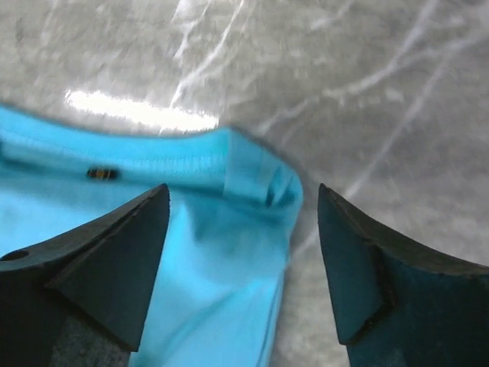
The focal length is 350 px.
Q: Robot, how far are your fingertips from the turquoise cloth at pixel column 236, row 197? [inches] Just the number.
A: 1.6
